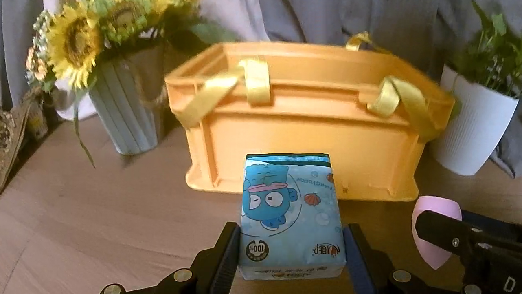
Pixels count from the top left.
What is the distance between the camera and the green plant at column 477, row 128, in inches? roughly 11.2 in
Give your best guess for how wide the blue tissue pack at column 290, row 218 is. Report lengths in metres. roughly 0.048 m
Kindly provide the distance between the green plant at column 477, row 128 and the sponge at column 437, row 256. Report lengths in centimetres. roughly 25.3 cm
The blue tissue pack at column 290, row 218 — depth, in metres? roughly 0.116 m
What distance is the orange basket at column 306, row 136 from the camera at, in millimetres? roughly 243 mm
